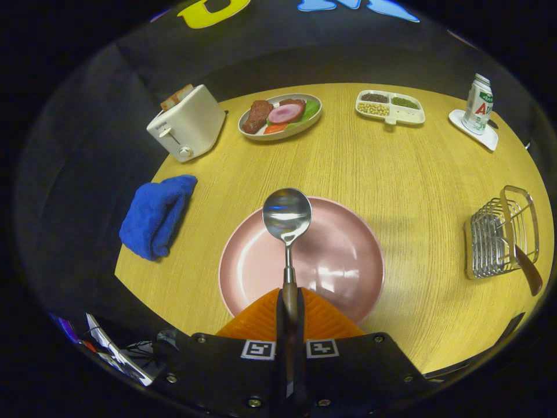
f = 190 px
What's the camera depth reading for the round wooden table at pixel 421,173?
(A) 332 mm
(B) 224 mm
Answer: (B) 224 mm
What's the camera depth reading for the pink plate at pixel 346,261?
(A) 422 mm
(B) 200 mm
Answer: (B) 200 mm
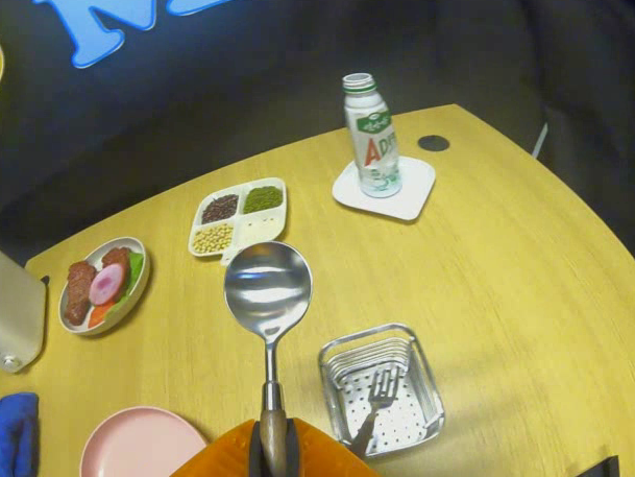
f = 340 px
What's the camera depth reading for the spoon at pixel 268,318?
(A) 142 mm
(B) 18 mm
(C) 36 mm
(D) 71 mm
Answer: (A) 142 mm
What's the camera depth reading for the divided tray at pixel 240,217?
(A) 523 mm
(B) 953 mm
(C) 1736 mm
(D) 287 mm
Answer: (A) 523 mm
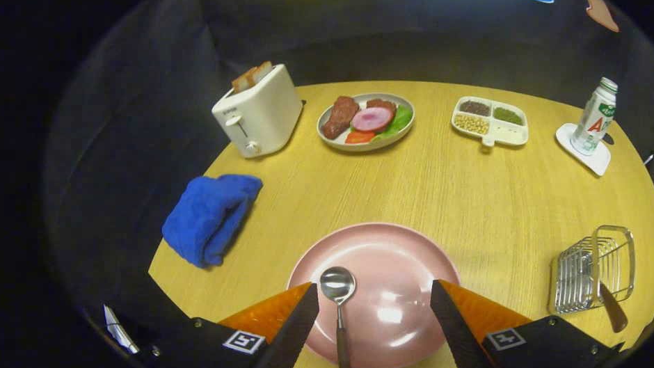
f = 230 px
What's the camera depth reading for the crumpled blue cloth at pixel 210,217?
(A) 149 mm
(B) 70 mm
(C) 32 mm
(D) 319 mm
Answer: (D) 319 mm
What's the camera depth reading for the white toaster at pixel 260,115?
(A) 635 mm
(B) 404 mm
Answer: (B) 404 mm
